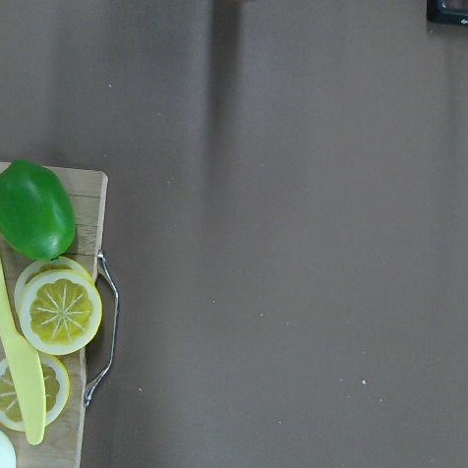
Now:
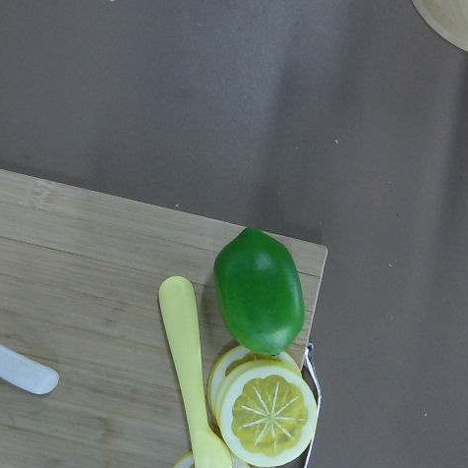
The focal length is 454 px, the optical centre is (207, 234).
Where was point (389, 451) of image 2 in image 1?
[185, 336]
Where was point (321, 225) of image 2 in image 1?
[105, 156]
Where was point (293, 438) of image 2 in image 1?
[83, 327]
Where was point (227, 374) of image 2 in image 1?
[25, 285]
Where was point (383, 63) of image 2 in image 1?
[142, 14]
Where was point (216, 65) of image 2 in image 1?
[0, 34]
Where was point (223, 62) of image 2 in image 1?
[5, 31]
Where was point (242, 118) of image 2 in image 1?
[27, 76]
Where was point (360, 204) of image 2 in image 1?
[136, 134]
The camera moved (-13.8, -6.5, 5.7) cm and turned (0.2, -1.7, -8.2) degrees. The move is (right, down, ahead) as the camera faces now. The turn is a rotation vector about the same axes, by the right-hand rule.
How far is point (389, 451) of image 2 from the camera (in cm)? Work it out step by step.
Same point in image 1: (185, 336)
Lens distortion: small
Corrected for the turn = (185, 336) rotated by (-0.2, 1.7, 8.2) degrees = (184, 334)
Shift in x = 184 - 389 = -205 px
Pixels from centre = 184 - 207 = -23 px
Depth = (focal length * move right - pixels from centre * move ahead) / shift = (454 * (-13.8) - (-23) * 5.7) / (-205) = (-6265.2 - (-131.1)) / (-205) = -6134.1 / (-205) = 29.9 cm
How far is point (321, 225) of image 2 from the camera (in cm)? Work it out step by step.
Same point in image 1: (105, 156)
Lens distortion: small
Corrected for the turn = (105, 156) rotated by (-0.2, 1.7, 8.2) degrees = (131, 145)
Shift in x = 131 - 321 = -190 px
Pixels from centre = 131 - 207 = -76 px
Depth = (focal length * move right - pixels from centre * move ahead) / shift = (454 * (-13.8) - (-76) * 5.7) / (-190) = (-6265.2 - (-433.2)) / (-190) = -5832 / (-190) = 30.7 cm
